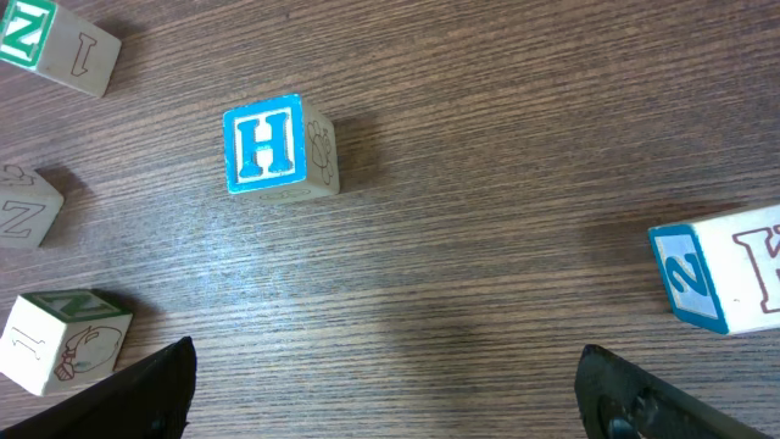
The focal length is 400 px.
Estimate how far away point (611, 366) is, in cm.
8.1
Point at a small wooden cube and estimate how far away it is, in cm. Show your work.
Position in the image: (280, 135)
Endpoints: (226, 155), (334, 143)
Size in pixels = √((334 − 226)² + (155 − 143)²) = 109 px
True size ≈ 3.9 cm
Distance = focal length × true size / size in pixels = 400 × 3.9 / 109 = 14.3 cm
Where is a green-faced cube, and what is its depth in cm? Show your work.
Position in the image: (66, 327)
Endpoints: (42, 394), (79, 290)
Size in pixels = √((79 − 42)² + (394 − 290)²) = 110 px
True size ≈ 4.3 cm
Distance = focal length × true size / size in pixels = 400 × 4.3 / 110 = 15.6 cm
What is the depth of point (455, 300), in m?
0.142
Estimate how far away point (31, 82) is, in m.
0.206
